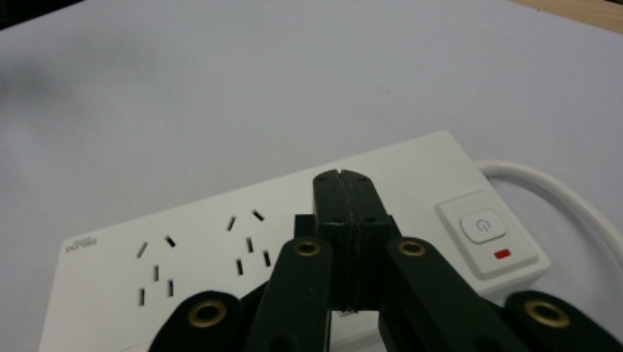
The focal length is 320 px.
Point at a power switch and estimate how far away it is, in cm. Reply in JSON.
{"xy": [479, 226], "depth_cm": 14.0}
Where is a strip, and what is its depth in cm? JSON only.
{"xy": [182, 250], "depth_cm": 14.9}
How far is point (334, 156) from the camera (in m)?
0.205
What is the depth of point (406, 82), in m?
0.241
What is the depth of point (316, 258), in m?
0.069
